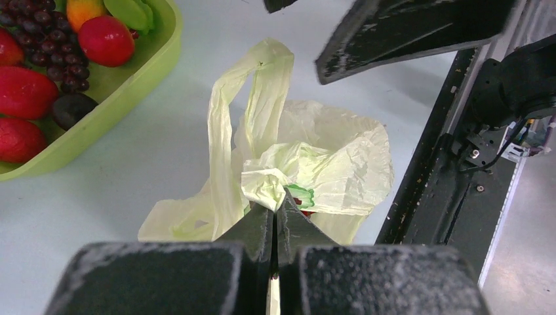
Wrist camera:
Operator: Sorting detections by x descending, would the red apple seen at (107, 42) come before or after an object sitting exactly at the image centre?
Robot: After
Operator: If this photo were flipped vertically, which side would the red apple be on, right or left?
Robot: Left
